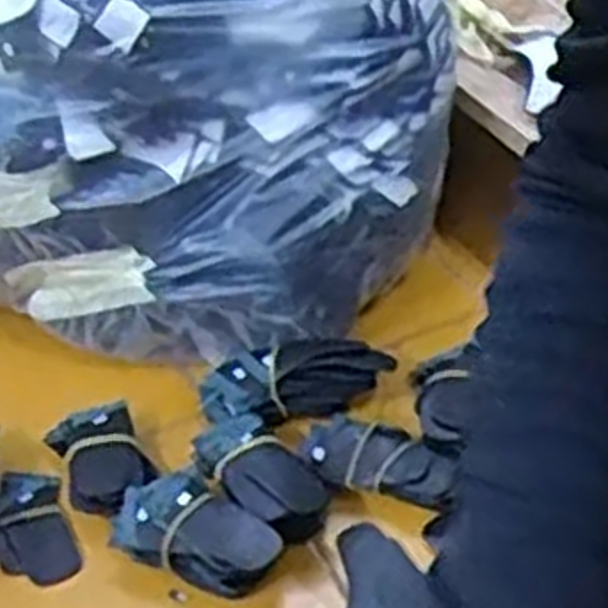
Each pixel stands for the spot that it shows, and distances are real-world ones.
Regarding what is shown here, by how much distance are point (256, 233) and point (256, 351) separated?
2.86 inches

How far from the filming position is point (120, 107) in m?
0.71

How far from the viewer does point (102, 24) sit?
677mm

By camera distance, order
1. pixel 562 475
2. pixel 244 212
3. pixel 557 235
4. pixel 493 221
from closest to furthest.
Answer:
pixel 562 475
pixel 557 235
pixel 244 212
pixel 493 221

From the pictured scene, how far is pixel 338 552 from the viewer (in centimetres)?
67.7

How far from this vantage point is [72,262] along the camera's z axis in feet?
2.49

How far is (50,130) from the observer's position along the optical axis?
72.1 centimetres

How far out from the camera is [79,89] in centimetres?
70.0

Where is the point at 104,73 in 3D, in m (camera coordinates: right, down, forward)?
(-0.111, -0.128, 0.695)

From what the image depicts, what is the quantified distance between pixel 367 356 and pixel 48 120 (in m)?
0.23

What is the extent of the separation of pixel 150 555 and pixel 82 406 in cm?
13.6

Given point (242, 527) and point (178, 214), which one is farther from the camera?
point (178, 214)

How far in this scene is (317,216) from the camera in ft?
2.46

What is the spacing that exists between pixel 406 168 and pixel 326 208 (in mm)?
58

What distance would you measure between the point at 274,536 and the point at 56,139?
0.26m

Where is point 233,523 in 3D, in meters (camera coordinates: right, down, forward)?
(-0.036, 0.110, 0.643)

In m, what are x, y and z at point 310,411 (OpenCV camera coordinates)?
(0.003, 0.062, 0.742)

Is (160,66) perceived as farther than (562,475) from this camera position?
Yes

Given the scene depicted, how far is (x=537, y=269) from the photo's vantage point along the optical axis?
37.7 cm

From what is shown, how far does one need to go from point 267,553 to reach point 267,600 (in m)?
0.04

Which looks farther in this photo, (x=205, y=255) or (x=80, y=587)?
(x=205, y=255)

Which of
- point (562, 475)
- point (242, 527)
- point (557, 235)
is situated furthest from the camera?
point (242, 527)

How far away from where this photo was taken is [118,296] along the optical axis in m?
0.77
